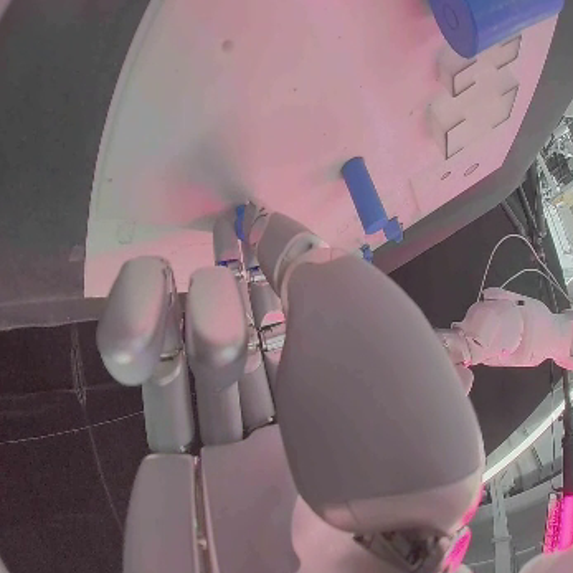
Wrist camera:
### How much larger is the depth of the spot at pixel (220, 192) than that of the spot at pixel (388, 55)? Report lengths in centimetres. Leave out the unit.
5

### How much larger is the depth of the spot at pixel (365, 152) than that of the spot at pixel (413, 96)? Report lengths in centimetres. Leave out the unit.
4

### How much larger is the depth of the spot at pixel (453, 293) than that of the spot at pixel (167, 190)? Report lengths in centimetres. Leave out the unit.
50

### Distance of the spot at pixel (458, 136) from the lens? Report lengths in centimetres. Leave out the unit.
11

### Distance from the spot at pixel (458, 136) to the spot at pixel (167, 190)? Report lengths in centimetres. Leave out the unit.
19

### Let me check the distance from the spot at pixel (413, 96) to the spot at pixel (453, 293). Report lengths in centimetres. Leave out the unit.
72

